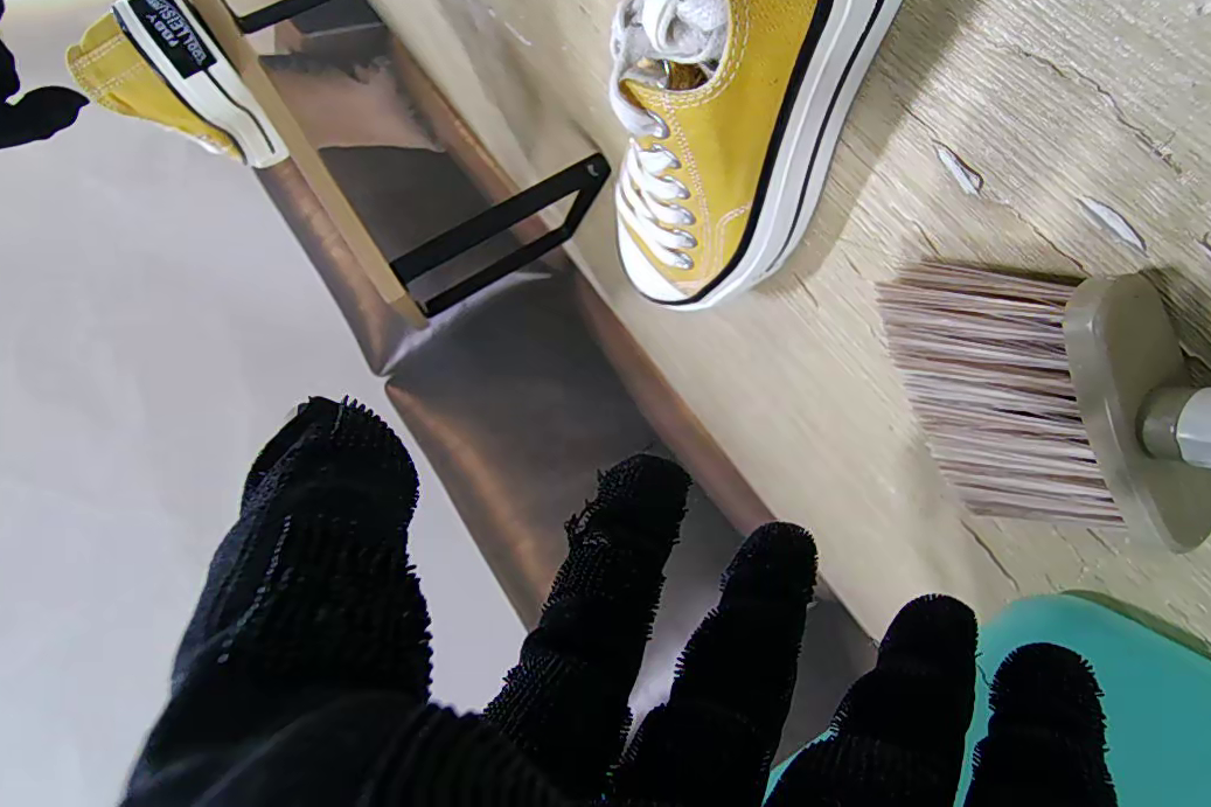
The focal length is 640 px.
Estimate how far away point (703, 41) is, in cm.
16.3
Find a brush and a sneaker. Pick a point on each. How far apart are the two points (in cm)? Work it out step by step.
Brush: pixel (1051, 410), depth: about 16.9 cm
Sneaker: pixel (723, 140), depth: about 18.7 cm
Offset in the image plane: about 11.6 cm
Depth offset = 18.7 - 16.9 = 1.8 cm
Straight-line distance = sqrt(offset in the image plane^2 + depth offset^2) = sqrt(11.6^2 + 1.8^2) = 11.7 cm
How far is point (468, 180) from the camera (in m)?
0.684
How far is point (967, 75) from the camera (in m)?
0.159
